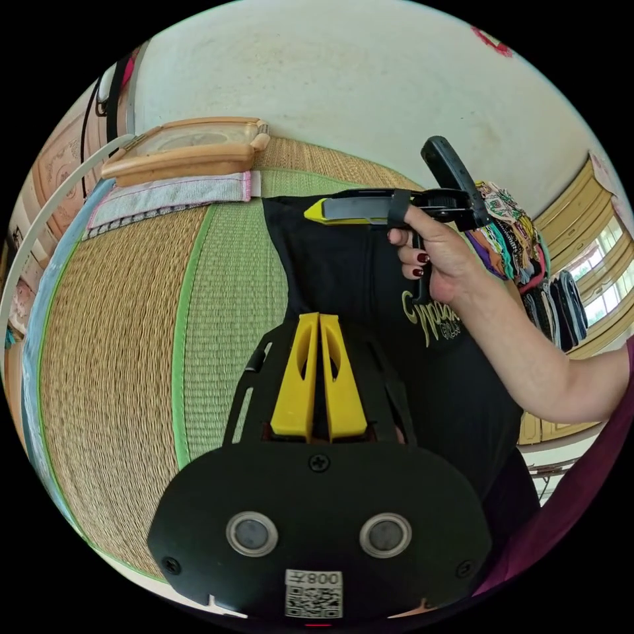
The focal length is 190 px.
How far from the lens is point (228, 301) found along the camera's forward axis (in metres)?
0.260

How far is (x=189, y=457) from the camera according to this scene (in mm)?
159

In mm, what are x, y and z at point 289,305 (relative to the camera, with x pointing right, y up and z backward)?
(-48, 27, -282)

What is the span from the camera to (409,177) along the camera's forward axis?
82.9cm

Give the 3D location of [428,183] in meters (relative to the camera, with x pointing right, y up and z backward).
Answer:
(0.680, 0.881, -0.853)

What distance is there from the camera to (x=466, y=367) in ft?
1.226

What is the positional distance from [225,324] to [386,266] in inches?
13.66

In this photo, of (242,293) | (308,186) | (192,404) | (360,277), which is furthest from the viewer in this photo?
(308,186)

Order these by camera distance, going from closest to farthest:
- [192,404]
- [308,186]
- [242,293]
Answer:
[192,404], [242,293], [308,186]

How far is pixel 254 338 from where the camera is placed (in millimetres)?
252

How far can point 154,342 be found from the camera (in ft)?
0.665

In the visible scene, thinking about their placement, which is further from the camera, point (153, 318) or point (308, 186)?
point (308, 186)

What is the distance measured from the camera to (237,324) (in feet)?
0.825

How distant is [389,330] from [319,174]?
0.541 metres

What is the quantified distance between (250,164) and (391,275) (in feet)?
1.541

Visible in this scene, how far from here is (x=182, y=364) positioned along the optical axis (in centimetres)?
20.4

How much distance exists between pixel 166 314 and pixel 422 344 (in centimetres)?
46.3

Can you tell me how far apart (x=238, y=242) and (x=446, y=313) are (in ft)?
1.668

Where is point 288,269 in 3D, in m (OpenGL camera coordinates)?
(-0.054, 0.090, -0.301)

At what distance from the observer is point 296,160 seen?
0.502m

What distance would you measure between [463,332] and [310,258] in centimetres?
44.6

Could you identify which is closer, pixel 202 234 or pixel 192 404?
pixel 192 404

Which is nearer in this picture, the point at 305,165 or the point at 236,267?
the point at 236,267
